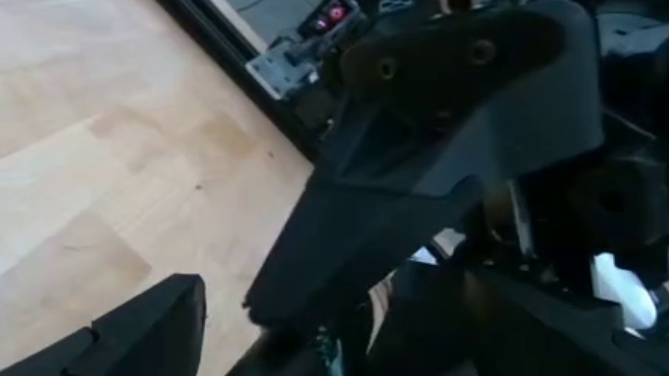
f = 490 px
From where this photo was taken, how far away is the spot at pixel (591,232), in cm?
12.2 centimetres
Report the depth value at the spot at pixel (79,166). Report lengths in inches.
10.6 inches
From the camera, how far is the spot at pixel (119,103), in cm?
33.7 centimetres
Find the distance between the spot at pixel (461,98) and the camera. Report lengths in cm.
10.1 centimetres
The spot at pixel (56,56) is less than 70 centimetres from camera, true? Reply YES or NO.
YES
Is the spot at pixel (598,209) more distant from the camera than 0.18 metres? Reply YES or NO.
NO
